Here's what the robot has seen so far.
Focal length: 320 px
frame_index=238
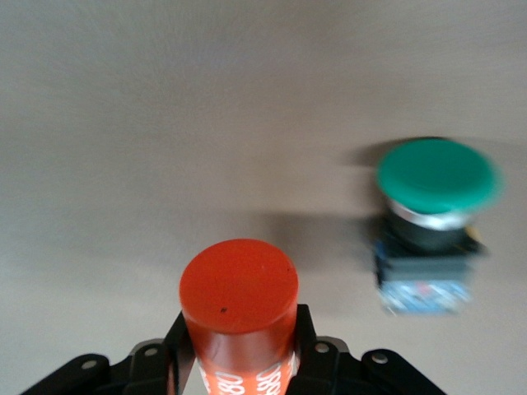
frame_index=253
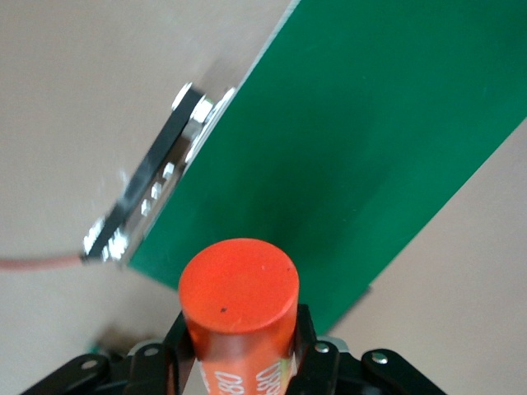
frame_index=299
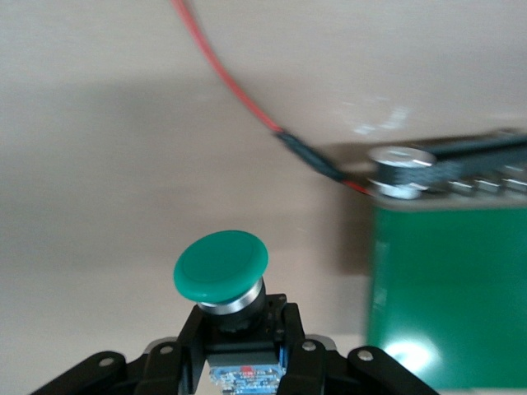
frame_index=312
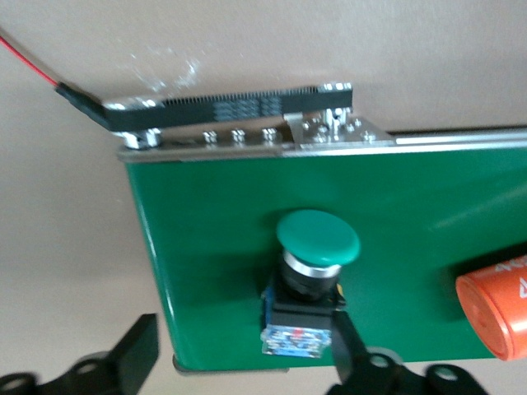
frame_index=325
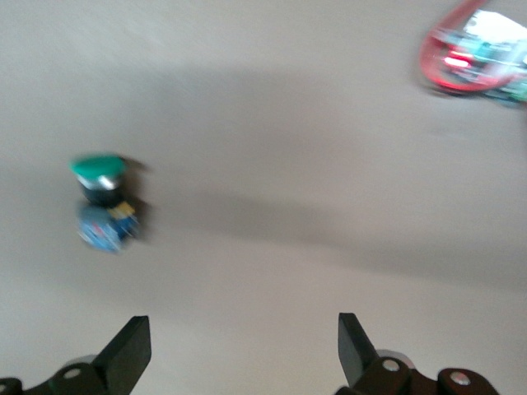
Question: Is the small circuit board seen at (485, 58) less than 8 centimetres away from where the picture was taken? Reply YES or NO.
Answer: NO

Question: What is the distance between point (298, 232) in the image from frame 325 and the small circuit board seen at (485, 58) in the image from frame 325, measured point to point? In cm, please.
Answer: 16.4

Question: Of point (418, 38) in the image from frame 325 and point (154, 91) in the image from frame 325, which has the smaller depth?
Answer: point (418, 38) in the image from frame 325

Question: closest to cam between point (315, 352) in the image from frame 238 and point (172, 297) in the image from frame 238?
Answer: point (315, 352) in the image from frame 238

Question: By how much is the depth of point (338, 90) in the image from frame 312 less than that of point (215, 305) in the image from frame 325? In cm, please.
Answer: 13.6

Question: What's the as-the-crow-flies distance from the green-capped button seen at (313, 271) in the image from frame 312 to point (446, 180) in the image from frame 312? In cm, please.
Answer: 7.9

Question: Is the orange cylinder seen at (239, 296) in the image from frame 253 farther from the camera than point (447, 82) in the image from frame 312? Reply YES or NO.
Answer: NO

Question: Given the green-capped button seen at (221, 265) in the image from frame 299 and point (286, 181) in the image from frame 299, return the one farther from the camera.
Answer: point (286, 181) in the image from frame 299

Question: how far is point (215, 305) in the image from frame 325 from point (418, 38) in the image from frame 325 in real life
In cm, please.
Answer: 26.9

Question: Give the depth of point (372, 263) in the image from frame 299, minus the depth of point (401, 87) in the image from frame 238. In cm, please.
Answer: 8.1

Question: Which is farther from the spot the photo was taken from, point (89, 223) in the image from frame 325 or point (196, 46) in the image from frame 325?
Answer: point (89, 223) in the image from frame 325

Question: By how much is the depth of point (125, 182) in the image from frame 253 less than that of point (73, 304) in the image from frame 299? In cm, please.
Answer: 4.8

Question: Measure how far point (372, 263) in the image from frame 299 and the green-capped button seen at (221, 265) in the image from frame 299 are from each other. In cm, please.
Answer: 10.9

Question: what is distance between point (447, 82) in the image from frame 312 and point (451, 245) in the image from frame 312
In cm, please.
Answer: 10.7

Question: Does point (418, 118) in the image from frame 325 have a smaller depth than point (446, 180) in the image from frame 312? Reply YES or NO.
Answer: NO

